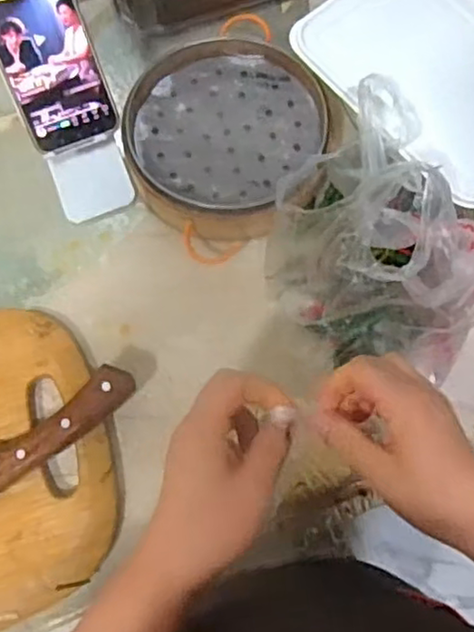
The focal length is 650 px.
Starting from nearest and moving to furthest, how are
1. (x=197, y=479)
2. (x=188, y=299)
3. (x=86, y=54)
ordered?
(x=197, y=479), (x=86, y=54), (x=188, y=299)

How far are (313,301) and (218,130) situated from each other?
17.1 centimetres

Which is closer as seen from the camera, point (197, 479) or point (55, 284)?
point (197, 479)

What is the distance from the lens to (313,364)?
0.503 metres

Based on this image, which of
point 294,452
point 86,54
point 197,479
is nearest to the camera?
point 197,479

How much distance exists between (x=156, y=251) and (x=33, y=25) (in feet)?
0.655

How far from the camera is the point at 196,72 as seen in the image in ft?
1.870

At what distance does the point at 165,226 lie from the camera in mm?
565

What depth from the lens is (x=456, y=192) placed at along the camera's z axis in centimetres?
48.1

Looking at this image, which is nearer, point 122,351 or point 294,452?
point 294,452

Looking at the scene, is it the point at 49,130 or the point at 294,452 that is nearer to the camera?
the point at 294,452

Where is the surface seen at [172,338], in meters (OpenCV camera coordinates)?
(-0.054, 0.018, 0.546)

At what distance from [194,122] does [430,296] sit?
260 millimetres

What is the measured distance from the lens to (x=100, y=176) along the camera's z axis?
575 mm

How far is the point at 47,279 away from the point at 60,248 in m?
0.030

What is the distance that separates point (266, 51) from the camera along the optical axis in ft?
1.858

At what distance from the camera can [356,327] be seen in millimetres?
510

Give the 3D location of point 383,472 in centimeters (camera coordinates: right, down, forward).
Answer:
(8.2, 8.6, 36.6)

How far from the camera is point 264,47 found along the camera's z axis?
566 mm

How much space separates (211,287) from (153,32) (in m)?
0.251

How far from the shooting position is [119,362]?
0.540 m

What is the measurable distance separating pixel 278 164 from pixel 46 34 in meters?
0.208

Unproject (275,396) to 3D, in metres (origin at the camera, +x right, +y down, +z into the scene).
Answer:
(0.023, 0.047, 0.387)
